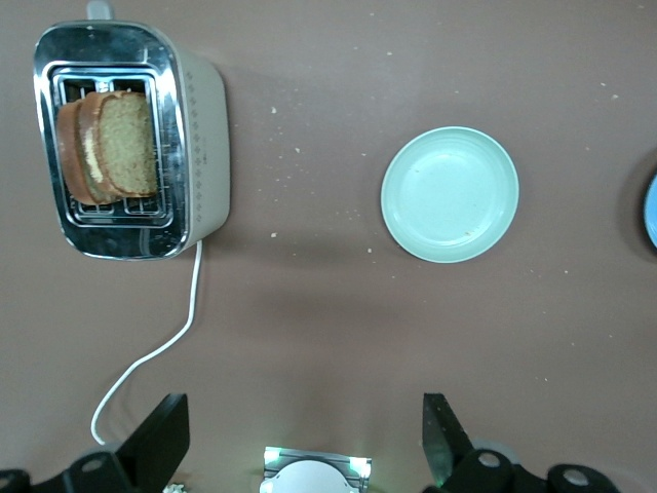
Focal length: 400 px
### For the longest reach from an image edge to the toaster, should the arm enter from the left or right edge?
right

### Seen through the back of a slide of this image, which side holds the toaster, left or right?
right

